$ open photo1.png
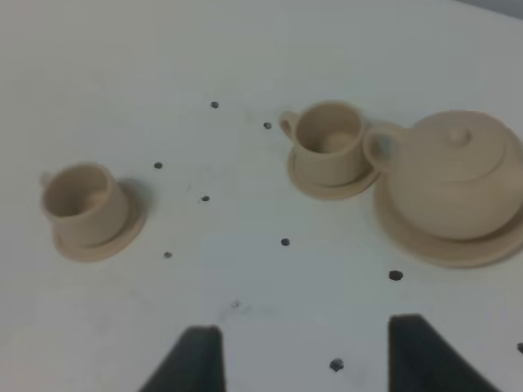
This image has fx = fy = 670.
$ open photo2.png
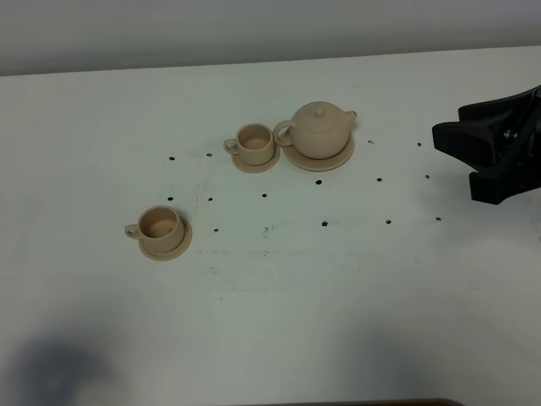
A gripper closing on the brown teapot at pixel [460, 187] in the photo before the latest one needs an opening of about 8.4 cm.
